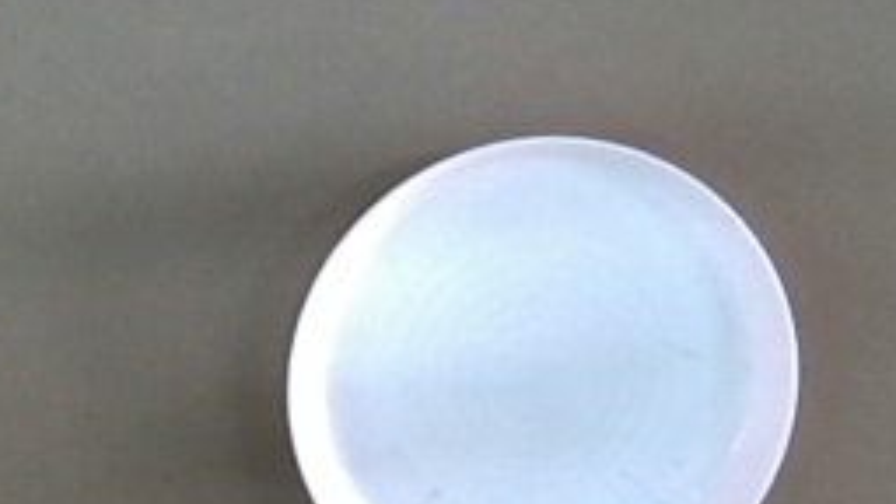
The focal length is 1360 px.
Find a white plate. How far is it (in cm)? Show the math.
Position in the image: (544, 351)
Edges: (324, 273), (766, 494)
Span in the image = sqrt((766 - 324)**2 + (494 - 273)**2) = 494 px
True span ~ 18.2 cm
Distance = focal length * true span / span in the image = 1360 * 18.2 / 494 = 50.1 cm
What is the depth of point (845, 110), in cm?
48.7
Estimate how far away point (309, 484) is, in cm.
48.9
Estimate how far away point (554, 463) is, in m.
0.509
